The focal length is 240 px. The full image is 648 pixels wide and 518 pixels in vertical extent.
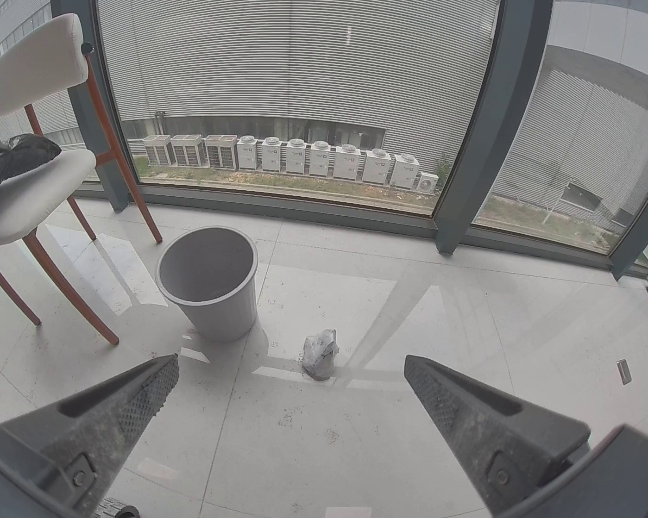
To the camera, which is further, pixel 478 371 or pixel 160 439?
pixel 478 371

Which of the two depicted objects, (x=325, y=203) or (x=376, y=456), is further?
(x=325, y=203)

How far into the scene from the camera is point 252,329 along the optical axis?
0.633m

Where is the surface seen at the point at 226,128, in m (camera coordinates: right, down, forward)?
(-0.357, -0.486, 0.775)

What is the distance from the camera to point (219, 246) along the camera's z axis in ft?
1.867

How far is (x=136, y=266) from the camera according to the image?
0.698m

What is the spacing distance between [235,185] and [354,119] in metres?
0.555

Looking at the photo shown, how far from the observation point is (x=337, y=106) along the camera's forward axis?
71.6cm

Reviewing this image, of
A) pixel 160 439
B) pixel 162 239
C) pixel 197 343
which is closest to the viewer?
pixel 160 439

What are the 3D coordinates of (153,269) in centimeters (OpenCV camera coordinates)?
(-58.7, 4.5, 70.7)

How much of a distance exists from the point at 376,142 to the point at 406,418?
84.6 centimetres

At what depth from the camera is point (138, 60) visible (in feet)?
1.814

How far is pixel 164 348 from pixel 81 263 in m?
0.562

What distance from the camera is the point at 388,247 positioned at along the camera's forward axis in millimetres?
929

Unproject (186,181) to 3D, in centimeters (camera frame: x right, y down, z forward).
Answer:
(-61.6, -34.9, 94.0)

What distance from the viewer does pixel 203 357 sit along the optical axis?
55.5 centimetres

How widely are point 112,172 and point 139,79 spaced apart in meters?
0.418

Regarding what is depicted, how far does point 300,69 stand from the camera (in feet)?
2.064

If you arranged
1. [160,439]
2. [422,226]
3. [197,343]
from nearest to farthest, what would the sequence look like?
1. [160,439]
2. [197,343]
3. [422,226]

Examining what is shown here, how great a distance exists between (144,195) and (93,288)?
0.510m

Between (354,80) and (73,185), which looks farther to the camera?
(354,80)

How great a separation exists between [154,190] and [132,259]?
396 mm

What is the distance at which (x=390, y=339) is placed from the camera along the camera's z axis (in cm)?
66.8
